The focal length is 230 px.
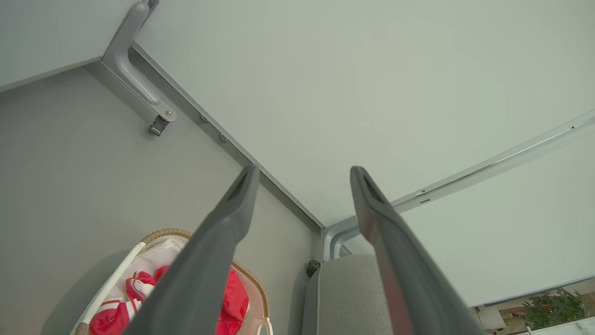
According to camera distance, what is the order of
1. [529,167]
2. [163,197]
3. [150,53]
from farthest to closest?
[529,167] > [150,53] > [163,197]

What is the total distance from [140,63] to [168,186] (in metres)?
0.38

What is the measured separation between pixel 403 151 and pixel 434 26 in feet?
1.17

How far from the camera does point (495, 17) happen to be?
49.4 centimetres

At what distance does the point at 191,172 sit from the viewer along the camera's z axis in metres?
0.66

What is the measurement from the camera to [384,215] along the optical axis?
0.08 metres

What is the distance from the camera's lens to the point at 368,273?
631 mm

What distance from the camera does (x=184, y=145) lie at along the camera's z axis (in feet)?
2.23

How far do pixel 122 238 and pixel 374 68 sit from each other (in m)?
0.70

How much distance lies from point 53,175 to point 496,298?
1.87m

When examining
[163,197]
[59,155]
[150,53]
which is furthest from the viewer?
[150,53]

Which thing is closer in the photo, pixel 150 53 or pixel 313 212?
pixel 150 53

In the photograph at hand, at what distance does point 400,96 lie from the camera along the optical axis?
0.63m

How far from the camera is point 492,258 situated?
3.305ft

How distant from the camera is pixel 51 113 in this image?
17.34 inches

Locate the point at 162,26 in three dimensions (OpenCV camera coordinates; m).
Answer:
(-0.351, -0.347, 0.573)

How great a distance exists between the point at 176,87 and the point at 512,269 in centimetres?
163.9

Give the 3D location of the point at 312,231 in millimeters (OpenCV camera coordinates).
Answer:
(64, 319, 1016)

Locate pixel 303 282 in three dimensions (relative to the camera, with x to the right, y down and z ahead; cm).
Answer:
(1.9, 44.2, 81.2)

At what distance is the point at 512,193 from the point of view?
79.1cm

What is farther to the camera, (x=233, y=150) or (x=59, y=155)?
(x=233, y=150)

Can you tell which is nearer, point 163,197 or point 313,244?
point 163,197

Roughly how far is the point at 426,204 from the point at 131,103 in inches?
40.45
